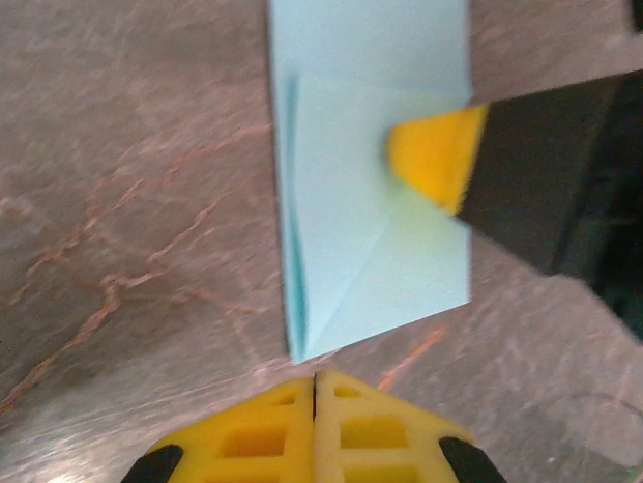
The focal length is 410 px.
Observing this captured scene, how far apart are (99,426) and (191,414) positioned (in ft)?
0.08

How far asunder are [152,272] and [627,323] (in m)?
0.13

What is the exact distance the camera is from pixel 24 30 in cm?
9.1

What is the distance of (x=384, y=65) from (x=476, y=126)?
1.96 inches

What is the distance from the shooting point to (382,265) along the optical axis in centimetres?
15.8

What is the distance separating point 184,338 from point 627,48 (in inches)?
12.83

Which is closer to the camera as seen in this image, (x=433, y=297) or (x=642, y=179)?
(x=642, y=179)

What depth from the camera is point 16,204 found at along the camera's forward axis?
3.64 inches

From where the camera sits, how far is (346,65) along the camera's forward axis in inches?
5.58

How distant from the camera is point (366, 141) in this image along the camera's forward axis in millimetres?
149

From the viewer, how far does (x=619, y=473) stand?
1.065 feet

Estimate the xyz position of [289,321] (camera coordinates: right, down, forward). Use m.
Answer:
(-0.011, 0.027, 0.137)

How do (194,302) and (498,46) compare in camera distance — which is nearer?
(194,302)

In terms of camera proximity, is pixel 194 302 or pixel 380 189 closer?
pixel 194 302

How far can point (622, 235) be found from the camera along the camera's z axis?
0.12 meters

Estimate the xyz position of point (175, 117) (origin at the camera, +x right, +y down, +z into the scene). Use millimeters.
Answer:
(-40, -34, 111)

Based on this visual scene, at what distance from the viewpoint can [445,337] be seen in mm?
185

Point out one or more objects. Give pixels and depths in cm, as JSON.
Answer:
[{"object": "paper", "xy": [364, 117], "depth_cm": 14.8}]
